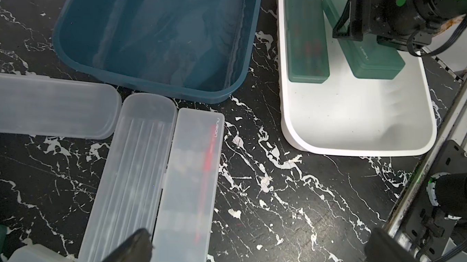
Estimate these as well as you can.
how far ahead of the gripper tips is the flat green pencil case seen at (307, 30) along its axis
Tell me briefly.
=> About 33.0 cm.
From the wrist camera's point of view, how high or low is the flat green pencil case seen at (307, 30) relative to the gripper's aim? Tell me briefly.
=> Should be 2.6 cm up.
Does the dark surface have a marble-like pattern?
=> Yes, it is black with white veins running through it.
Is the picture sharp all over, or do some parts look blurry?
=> Mostly clear, with blurry dark shapes along the bottom edge.
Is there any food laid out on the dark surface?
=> No, none is visible.
